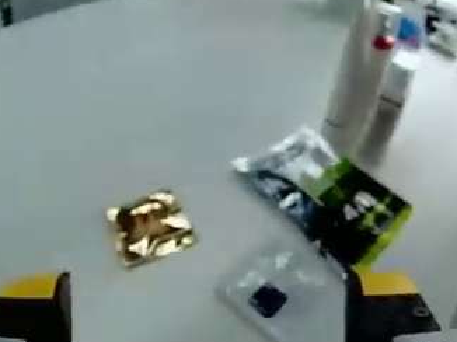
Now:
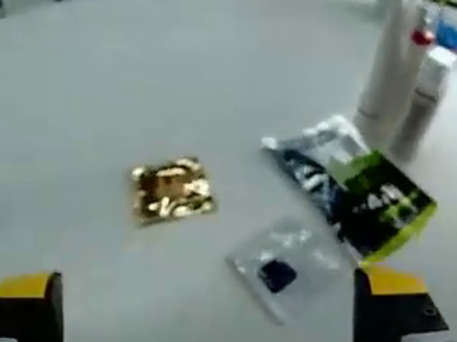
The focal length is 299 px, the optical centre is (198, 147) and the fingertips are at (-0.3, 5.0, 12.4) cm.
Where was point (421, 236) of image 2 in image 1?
[399, 240]
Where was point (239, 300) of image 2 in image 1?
[232, 329]
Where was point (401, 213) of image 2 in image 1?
[377, 220]
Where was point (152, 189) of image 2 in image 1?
[130, 229]
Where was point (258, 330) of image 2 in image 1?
out of view
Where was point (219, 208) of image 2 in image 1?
[200, 240]
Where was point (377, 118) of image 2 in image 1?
[344, 126]
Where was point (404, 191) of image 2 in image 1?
[378, 197]
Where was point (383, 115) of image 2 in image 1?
[349, 122]
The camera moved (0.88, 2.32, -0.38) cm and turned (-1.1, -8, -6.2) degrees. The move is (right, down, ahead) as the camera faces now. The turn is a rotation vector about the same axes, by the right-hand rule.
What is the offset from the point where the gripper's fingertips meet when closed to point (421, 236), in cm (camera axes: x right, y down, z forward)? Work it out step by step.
Same point in image 1: (399, 240)
Lens distortion: too large to triangulate
Estimated depth ≈ 20.3 cm
Right of the camera ≈ 19.9 cm
Down from the camera ≈ 7.9 cm
From the fingertips = (right, down, depth) − fingertips = (19.9, 7.9, 20.3) − (-0.3, 5.0, 12.4) = (20.2, 2.9, 7.9) cm
If I closed now, would that point be between the fingertips? no
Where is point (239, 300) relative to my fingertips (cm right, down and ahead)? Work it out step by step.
Same point in image 1: (232, 329)
Lens distortion: too large to triangulate
Estimated depth ≈ 17.6 cm
Right of the camera ≈ 2.6 cm
Down from the camera ≈ 10.0 cm
From the fingertips = (right, down, depth) − fingertips = (2.6, 10.0, 17.6) − (-0.3, 5.0, 12.4) = (2.9, 5.0, 5.2) cm
If I closed now, would that point be between the fingertips? no
